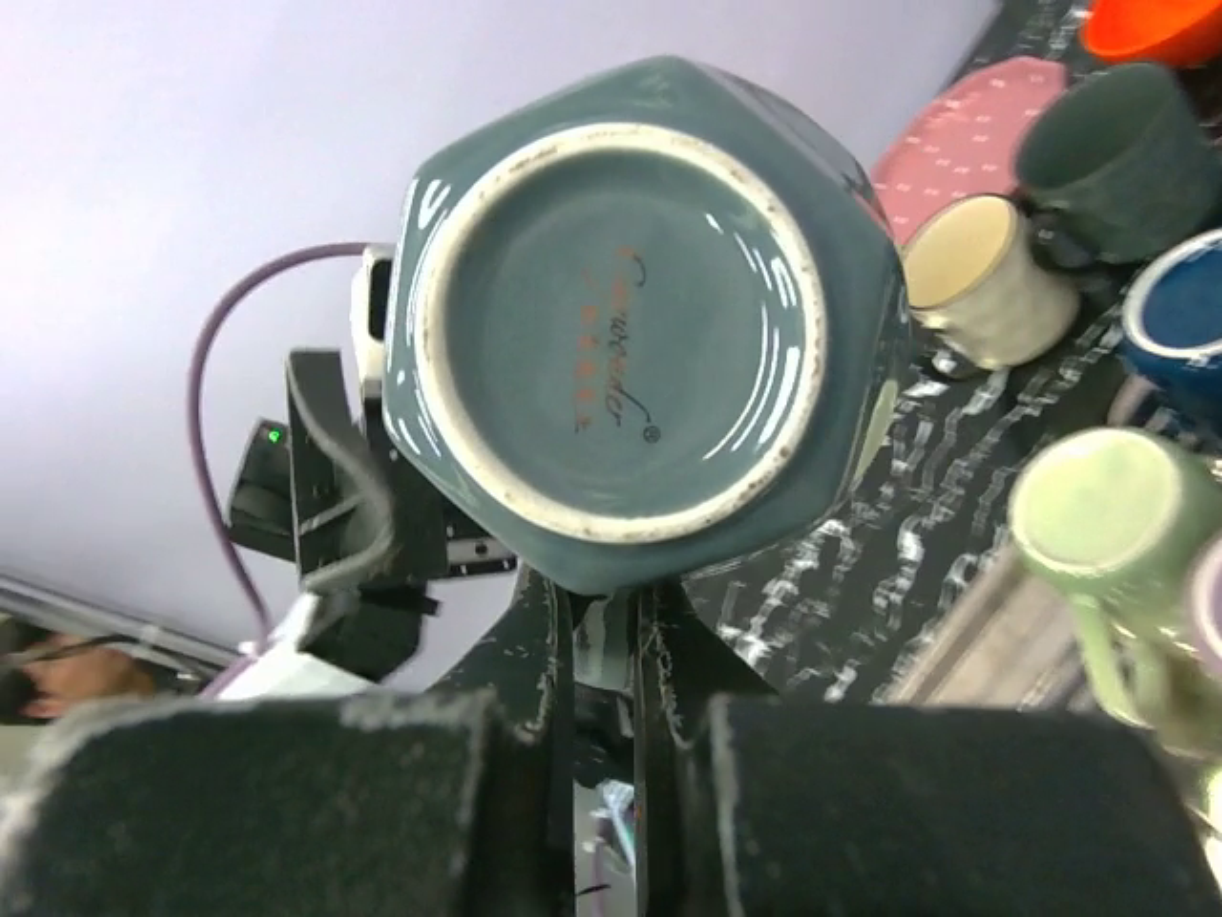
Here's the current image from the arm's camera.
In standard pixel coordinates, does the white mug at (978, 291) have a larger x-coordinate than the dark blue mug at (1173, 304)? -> no
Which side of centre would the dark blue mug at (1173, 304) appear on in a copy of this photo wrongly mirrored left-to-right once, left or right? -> left
